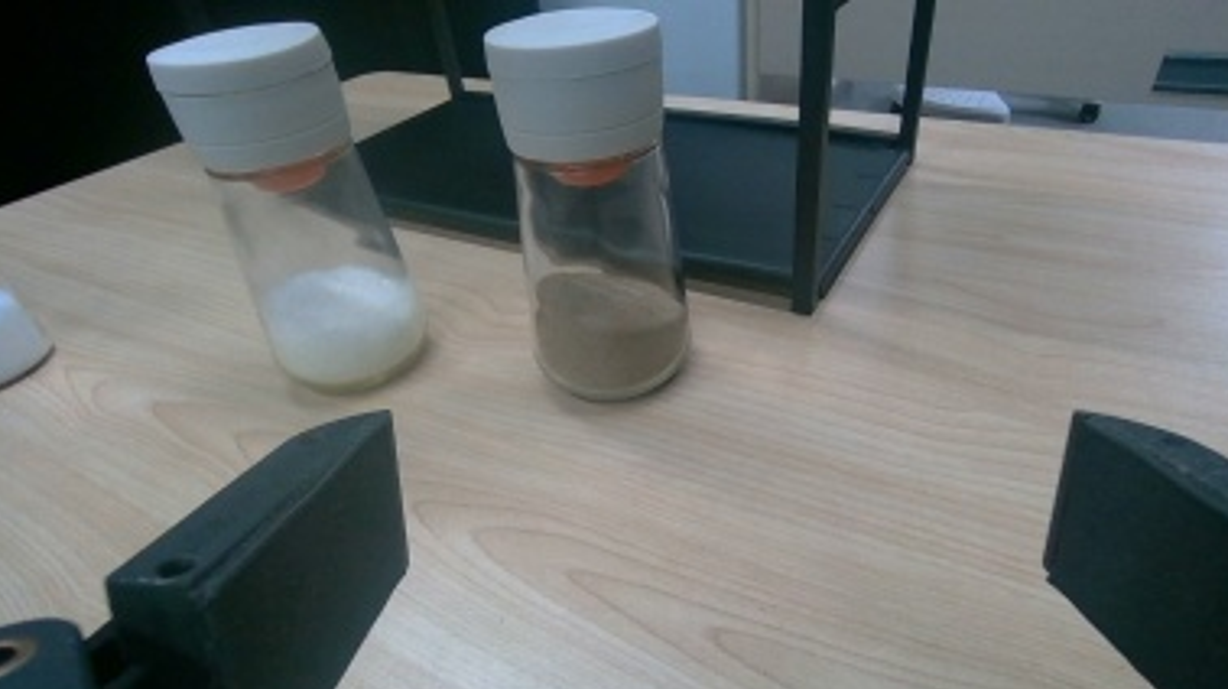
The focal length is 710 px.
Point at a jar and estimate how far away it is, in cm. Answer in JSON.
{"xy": [245, 79], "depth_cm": 23.6}
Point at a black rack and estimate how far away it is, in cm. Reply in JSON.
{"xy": [745, 245], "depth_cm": 38.6}
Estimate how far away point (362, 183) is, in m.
0.296
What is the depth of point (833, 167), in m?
0.464
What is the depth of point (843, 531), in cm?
25.3
